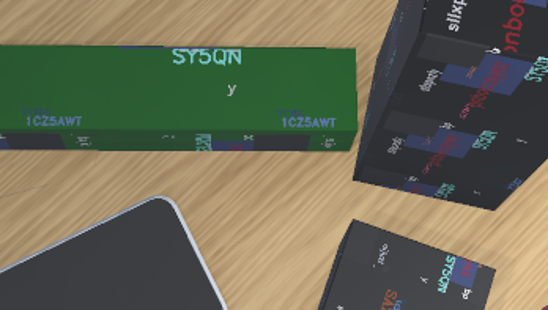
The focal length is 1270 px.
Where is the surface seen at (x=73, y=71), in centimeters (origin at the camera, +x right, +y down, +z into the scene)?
(-9.5, -4.0, 60.7)

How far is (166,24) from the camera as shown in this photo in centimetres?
65.9

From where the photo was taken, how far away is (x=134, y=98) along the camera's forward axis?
605 millimetres

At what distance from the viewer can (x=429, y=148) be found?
1.834 ft

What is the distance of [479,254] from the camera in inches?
25.07

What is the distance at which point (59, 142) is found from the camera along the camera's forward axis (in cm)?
62.4

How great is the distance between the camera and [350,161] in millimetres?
646

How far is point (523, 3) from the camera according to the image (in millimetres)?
433

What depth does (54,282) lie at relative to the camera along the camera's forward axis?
61.6 cm

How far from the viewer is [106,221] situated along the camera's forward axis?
24.59 inches
